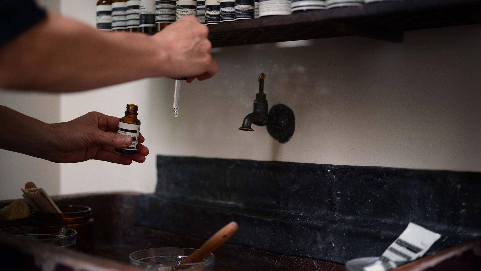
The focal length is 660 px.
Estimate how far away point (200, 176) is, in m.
1.343
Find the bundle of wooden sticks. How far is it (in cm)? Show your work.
Pixel: (39, 199)
Edge pixels: (22, 188), (60, 212)
Apparent size = √((60 − 22)² + (212 − 188)²) = 45 px
True size ≈ 8.3 cm
Depth = focal length × true size / apparent size = 660 × 8.3 / 45 = 121.7 cm
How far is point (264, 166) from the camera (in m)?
1.238
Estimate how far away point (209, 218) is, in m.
1.264
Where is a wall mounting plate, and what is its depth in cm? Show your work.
Pixel: (282, 123)
Edge pixels: (281, 104), (282, 142)
Apparent size = √((282 − 281)² + (142 − 104)²) = 38 px
True size ≈ 7.3 cm
Depth = focal length × true size / apparent size = 660 × 7.3 / 38 = 126.8 cm
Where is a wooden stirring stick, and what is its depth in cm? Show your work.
Pixel: (212, 243)
Edge pixels: (172, 266), (236, 224)
Apparent size = √((236 − 172)² + (266 − 224)²) = 77 px
True size ≈ 11.3 cm
Depth = focal length × true size / apparent size = 660 × 11.3 / 77 = 96.9 cm
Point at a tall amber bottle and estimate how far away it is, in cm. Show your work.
Pixel: (130, 129)
Edge pixels: (128, 153), (131, 104)
Apparent size = √((131 − 128)² + (153 − 104)²) = 49 px
True size ≈ 8.5 cm
Depth = focal length × true size / apparent size = 660 × 8.5 / 49 = 114.5 cm
